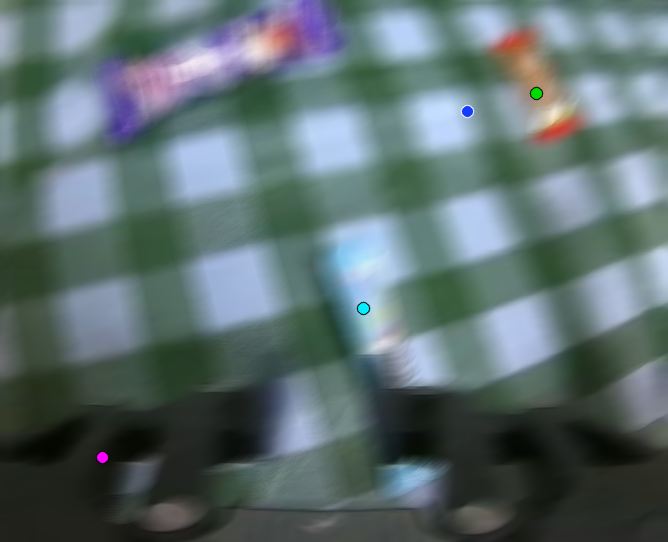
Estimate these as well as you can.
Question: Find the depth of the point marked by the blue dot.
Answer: The camera is 0.251 m from the point marked by the blue dot.

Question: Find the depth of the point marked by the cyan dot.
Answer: About 0.212 m from the camera.

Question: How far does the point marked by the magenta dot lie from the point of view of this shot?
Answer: Roughly 0.072 m.

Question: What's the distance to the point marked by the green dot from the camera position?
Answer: 0.260 m, roughly.

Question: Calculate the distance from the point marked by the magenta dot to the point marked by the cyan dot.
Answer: 0.149 m or so.

